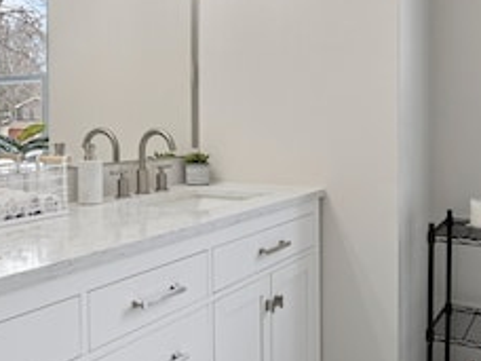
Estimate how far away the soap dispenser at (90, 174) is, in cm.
201.8
